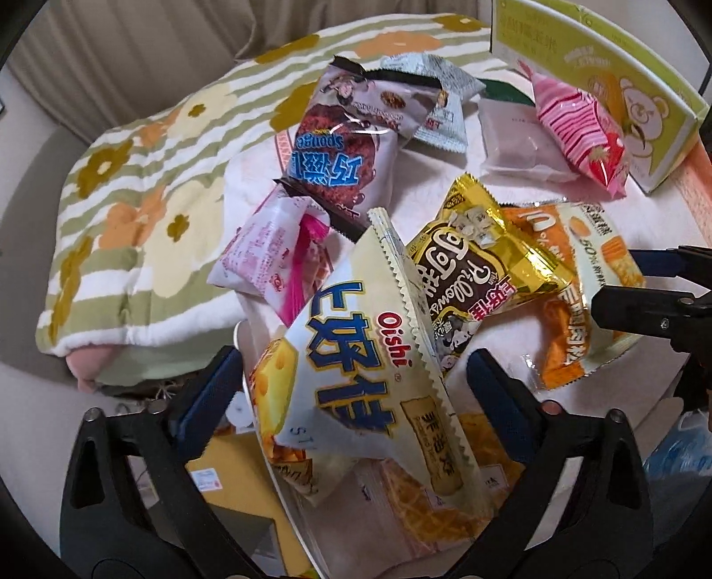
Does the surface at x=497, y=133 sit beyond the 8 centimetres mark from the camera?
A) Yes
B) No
A)
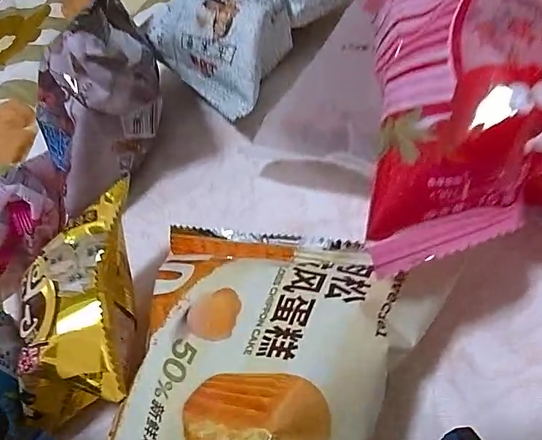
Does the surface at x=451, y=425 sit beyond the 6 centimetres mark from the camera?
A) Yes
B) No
A)
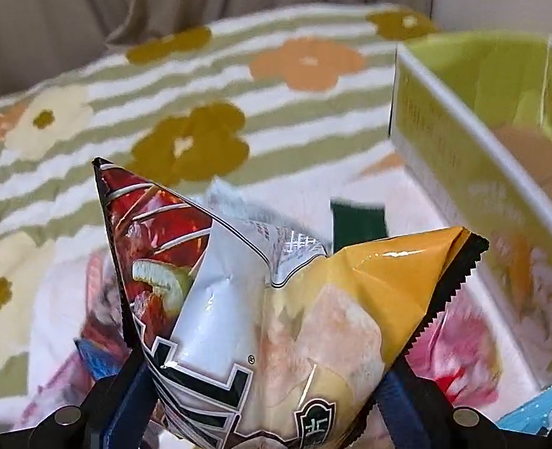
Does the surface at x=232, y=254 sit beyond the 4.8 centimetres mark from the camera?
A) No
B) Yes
B)
